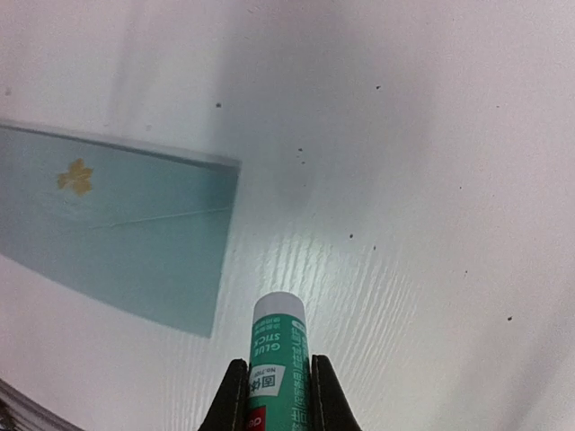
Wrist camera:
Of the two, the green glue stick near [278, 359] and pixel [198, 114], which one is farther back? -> Pixel [198, 114].
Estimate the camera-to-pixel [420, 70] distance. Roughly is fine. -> Around 6 inches.
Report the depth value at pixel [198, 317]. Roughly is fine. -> Around 8 inches.
